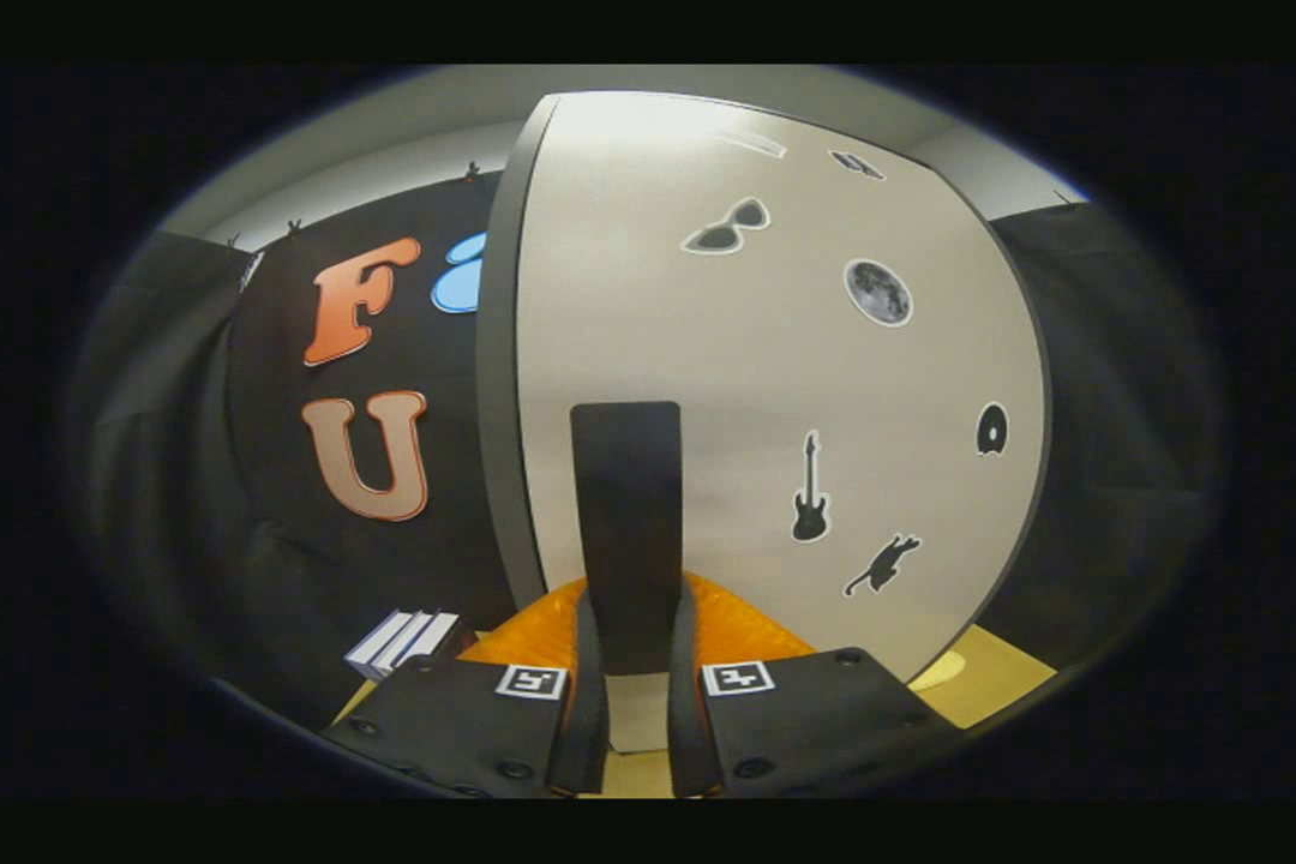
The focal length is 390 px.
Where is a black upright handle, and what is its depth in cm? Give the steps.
Location: (628, 503)
Endpoints: (581, 541), (680, 537)
Size in the image = √((680 − 581)² + (541 − 537)²) = 99 px
Physical size ≈ 3.0 cm
Depth = focal length × physical size / size in the image = 390 × 3.0 / 99 = 11.8 cm
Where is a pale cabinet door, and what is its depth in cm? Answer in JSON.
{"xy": [724, 360], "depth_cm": 15.1}
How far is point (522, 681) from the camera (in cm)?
6.7
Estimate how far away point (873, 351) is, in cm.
15.8
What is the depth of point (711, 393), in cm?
15.3
